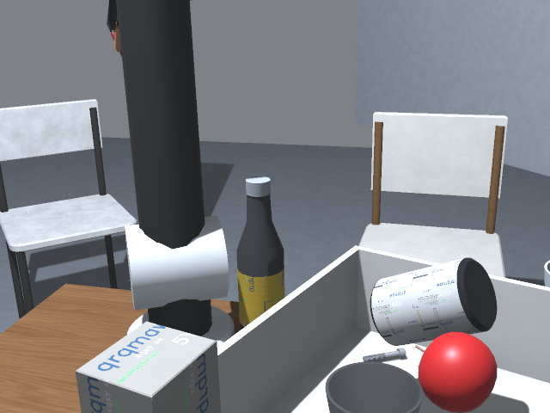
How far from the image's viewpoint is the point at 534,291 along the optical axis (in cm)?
71.5

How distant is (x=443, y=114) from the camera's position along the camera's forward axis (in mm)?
2007

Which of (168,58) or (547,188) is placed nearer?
(168,58)

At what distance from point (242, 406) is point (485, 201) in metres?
3.42

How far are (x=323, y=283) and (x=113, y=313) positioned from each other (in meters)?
0.35

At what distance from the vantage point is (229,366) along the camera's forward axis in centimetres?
61.6

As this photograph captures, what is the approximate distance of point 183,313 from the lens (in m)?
0.77

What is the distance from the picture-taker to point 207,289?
2.490 ft

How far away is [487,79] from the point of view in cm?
458.9

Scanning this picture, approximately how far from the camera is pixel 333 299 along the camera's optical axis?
31.09 inches

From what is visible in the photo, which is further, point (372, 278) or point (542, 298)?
point (372, 278)

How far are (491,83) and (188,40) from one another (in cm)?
427.8

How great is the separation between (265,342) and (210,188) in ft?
11.69

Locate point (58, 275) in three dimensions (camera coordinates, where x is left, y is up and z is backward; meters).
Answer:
(1.018, -0.324, -2.927)

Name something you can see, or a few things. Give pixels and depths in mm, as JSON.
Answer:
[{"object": "can", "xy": [434, 302], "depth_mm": 608}]

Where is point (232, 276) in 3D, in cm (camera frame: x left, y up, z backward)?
(19.6, -32.3, -287.5)

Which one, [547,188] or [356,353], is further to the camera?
[547,188]

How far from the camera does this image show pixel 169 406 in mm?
400
